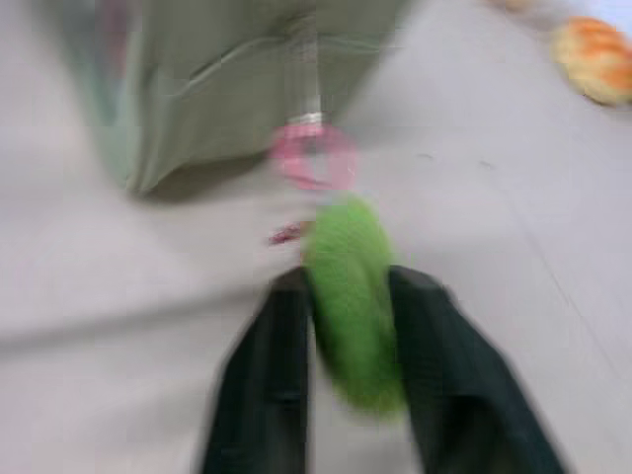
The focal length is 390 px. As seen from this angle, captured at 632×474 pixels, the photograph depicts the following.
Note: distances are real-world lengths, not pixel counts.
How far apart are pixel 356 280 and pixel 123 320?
0.097 meters

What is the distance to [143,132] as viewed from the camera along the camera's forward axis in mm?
129

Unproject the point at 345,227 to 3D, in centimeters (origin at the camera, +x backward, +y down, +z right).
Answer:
(-9.6, -0.2, 0.8)

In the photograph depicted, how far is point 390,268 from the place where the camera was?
0.305ft

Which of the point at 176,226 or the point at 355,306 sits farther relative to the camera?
the point at 176,226

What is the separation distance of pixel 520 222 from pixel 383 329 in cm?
21.1

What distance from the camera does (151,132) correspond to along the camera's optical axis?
12.9 centimetres

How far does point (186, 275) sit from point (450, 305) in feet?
0.363

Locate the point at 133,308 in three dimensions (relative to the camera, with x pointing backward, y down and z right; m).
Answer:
(-0.144, 0.027, -0.066)

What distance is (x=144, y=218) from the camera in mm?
162

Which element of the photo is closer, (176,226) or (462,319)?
(462,319)

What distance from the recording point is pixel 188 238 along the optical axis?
6.43 inches

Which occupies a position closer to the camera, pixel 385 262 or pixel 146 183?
pixel 385 262

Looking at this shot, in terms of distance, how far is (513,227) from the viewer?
24.9 cm

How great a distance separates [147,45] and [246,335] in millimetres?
80

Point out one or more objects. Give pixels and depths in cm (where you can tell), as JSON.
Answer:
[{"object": "keychain", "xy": [354, 296], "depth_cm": 8.6}, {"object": "pink ring", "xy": [313, 158]}]

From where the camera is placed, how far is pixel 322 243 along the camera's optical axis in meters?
0.095

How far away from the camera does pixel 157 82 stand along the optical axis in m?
0.112
